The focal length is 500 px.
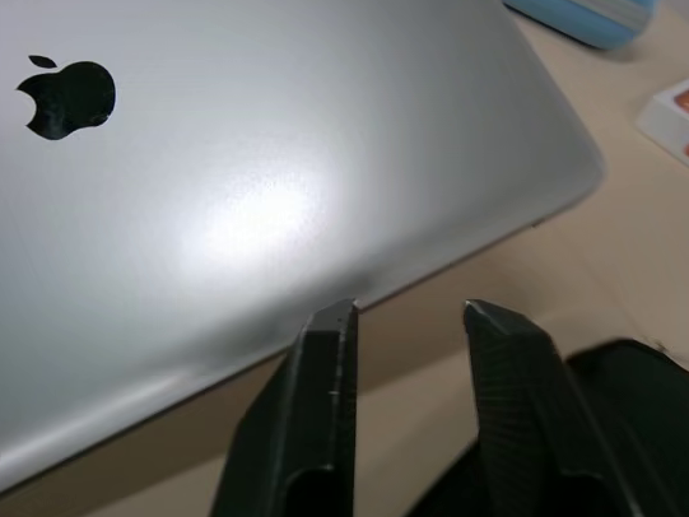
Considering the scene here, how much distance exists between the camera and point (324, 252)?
11.8 centimetres

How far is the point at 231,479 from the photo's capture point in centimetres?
6.2

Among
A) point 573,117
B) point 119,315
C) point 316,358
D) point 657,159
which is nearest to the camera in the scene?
point 316,358

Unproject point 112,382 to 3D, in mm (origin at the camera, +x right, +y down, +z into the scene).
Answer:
(-47, 25, 103)

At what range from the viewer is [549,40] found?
0.421m

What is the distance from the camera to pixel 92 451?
0.331ft

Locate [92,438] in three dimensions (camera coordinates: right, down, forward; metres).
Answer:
(-0.049, 0.035, 0.099)

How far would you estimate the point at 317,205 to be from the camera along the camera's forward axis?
121 mm

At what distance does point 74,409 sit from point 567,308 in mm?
196

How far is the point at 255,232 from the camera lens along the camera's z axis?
0.381ft

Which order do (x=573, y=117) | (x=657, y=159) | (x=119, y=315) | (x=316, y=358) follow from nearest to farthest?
(x=316, y=358) < (x=119, y=315) < (x=573, y=117) < (x=657, y=159)

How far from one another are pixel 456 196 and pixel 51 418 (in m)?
0.104

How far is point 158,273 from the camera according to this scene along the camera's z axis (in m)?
0.110

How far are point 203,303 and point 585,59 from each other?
0.418 meters

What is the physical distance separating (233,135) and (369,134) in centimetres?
3.4

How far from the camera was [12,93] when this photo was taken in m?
0.124

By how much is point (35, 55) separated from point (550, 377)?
0.456 ft

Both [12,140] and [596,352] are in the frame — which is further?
[596,352]

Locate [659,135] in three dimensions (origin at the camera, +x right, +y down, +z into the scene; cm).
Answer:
(22.7, -8.9, 35.0)

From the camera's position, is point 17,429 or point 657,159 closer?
point 17,429

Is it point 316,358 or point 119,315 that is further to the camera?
point 119,315

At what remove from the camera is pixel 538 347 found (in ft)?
0.245
